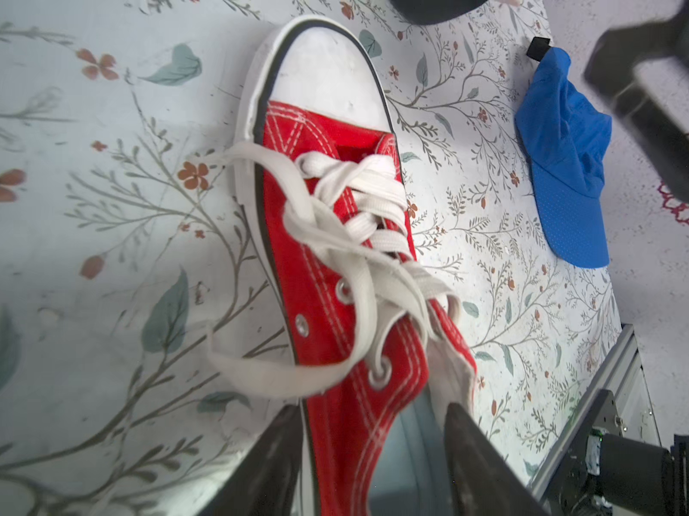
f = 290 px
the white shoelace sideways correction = 0.4 centimeters to the right
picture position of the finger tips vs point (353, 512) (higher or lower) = higher
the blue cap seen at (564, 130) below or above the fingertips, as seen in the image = above
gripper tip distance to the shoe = 7.9 centimeters
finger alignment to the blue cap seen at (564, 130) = 21.1 centimeters to the right, 5.9 centimeters up
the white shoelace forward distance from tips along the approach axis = 1.9 centimeters
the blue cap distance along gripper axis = 29.1 centimeters
